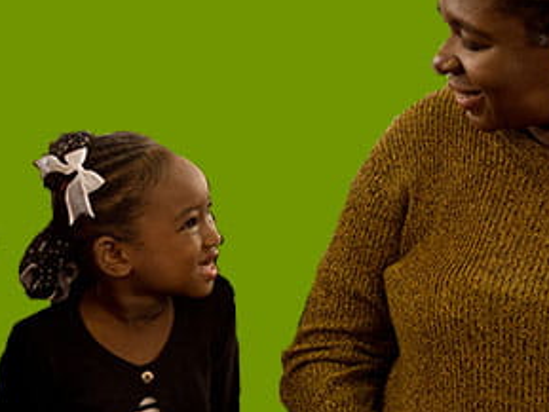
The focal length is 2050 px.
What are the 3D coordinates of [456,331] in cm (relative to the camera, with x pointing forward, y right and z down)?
(320, 28, 19)

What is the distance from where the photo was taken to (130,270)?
348cm

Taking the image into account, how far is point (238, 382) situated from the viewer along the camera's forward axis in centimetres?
359

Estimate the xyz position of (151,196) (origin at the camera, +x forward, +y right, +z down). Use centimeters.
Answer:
(349, -21, -2)

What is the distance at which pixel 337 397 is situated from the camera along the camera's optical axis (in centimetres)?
331

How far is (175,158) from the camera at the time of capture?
3513 millimetres

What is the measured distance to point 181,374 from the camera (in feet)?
11.5

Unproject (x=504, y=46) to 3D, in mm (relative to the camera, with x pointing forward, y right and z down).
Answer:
(3111, 345, -240)

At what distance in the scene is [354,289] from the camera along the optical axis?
3.33 meters

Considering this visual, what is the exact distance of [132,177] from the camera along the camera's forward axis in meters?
3.49

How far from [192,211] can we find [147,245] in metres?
0.10

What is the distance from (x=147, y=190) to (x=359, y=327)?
44 cm

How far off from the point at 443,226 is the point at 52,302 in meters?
0.72

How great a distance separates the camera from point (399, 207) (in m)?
3.31

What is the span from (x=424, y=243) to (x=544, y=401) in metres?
0.32

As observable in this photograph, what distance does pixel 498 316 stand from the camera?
3.18 meters

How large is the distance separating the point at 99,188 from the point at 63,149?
0.33ft

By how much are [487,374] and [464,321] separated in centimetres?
9
